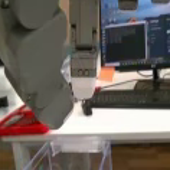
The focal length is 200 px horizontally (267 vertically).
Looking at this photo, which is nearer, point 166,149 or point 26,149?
point 26,149

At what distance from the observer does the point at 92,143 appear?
1.019 feet

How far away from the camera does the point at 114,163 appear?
6.297ft

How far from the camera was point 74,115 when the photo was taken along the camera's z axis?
2.629 ft

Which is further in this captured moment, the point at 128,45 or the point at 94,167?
the point at 128,45

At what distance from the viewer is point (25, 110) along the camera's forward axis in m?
0.880

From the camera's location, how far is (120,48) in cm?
98.4

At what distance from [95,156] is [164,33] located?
2.360 feet

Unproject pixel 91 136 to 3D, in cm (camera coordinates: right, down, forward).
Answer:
(2.2, 12.3, 64.1)

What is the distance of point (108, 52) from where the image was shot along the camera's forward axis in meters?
1.012

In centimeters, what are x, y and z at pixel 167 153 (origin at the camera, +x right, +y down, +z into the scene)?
(81.6, 51.2, 186.7)

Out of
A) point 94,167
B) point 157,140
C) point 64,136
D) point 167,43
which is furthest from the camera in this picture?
point 167,43

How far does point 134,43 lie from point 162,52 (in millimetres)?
137

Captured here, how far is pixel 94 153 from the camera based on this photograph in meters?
0.318

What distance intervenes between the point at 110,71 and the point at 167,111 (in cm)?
37.6

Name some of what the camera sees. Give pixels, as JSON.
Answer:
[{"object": "clear container", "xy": [79, 146]}]

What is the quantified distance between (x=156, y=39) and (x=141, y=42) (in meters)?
0.070

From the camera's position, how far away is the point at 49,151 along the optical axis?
0.328 metres
